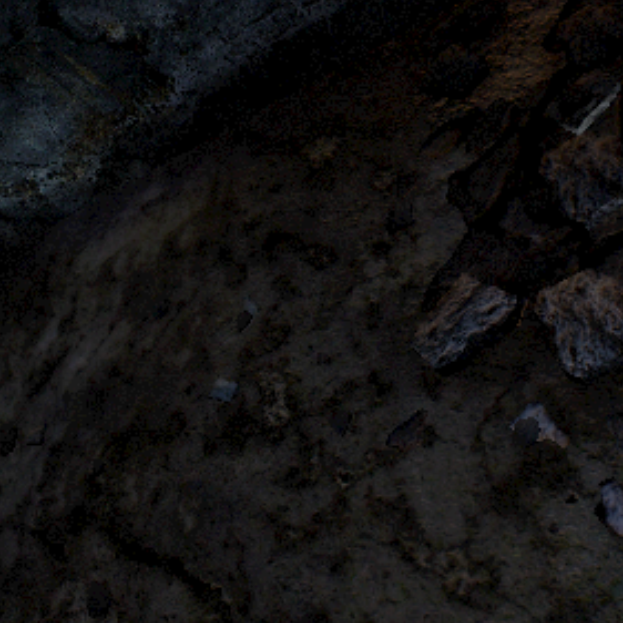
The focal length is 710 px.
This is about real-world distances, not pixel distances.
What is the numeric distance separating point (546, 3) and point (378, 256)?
1314mm

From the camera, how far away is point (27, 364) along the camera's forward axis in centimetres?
452

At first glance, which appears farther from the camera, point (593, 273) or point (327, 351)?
point (327, 351)

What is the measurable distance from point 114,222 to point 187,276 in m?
1.09

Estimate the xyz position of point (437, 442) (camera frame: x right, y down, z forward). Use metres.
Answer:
(0.44, 0.48, 2.61)

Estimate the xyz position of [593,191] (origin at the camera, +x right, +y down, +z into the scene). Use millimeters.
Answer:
(942, -388, 2709)

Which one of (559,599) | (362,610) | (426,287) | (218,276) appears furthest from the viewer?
(218,276)

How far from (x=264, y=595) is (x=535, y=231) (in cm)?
171

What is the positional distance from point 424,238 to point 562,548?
1.42 meters

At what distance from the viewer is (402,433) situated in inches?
106

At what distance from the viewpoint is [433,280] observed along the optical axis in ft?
9.85

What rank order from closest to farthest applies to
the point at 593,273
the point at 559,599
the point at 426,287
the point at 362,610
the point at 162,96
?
the point at 559,599
the point at 362,610
the point at 593,273
the point at 426,287
the point at 162,96

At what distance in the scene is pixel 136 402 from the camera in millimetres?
3676

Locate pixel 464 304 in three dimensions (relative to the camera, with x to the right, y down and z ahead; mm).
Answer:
(537, -6, 2735)

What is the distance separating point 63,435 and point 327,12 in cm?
266

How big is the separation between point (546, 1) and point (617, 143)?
1027mm

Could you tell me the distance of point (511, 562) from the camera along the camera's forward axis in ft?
7.40

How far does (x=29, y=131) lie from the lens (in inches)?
180

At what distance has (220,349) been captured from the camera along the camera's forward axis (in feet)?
11.5

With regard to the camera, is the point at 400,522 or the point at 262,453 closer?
the point at 400,522

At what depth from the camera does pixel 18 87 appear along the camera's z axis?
4280mm

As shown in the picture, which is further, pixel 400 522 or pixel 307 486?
pixel 307 486

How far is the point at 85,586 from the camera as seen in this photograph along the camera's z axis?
318 cm
